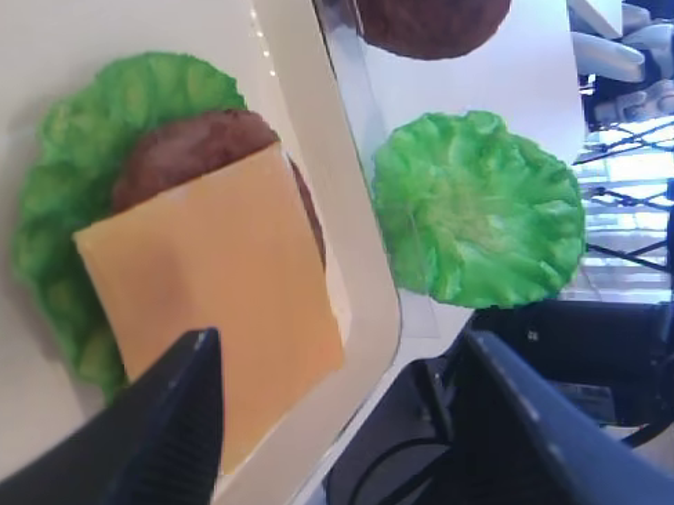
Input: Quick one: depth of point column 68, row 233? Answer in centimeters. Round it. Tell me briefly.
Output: The depth of point column 68, row 233 is 20 cm.
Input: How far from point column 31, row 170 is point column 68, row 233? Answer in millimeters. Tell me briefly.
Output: As the crow flies, point column 68, row 233 to point column 31, row 170 is 21 mm.
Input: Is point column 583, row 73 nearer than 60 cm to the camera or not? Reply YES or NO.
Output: NO
